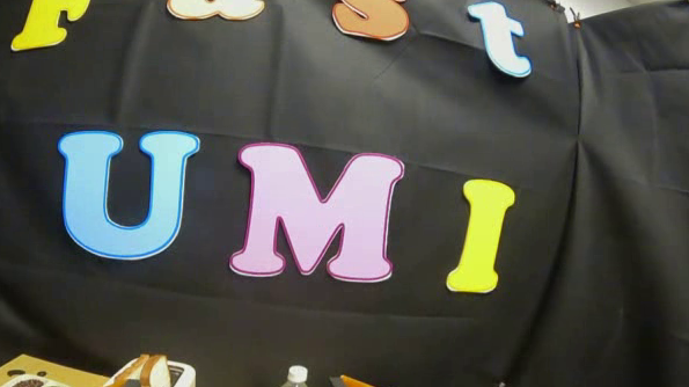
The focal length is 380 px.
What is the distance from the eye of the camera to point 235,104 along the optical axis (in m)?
0.776

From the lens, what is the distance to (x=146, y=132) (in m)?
0.733

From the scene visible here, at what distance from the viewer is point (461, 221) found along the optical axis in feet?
2.887

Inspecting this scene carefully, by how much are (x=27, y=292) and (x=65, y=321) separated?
0.448 ft

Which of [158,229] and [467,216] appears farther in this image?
[467,216]

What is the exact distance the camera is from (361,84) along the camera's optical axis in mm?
835

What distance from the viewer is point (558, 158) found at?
0.960 m

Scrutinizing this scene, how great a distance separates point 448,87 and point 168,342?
3.164ft

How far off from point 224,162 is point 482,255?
65.8cm

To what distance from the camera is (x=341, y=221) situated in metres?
0.812

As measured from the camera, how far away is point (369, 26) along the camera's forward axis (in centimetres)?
85.3

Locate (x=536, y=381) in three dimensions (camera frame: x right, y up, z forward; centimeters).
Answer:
(60.0, -56.7, 86.3)

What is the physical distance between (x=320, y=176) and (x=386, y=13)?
51.6 centimetres

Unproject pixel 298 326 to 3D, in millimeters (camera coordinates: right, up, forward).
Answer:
(-93, -337, 795)

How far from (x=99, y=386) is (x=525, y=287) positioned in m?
1.104

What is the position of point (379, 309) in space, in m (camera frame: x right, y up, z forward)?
(0.090, -0.299, 0.834)

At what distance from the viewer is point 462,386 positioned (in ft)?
2.930

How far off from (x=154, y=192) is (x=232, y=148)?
199 millimetres

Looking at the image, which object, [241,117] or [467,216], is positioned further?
[467,216]

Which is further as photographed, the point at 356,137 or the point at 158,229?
the point at 356,137

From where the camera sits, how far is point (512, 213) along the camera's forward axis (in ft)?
3.004
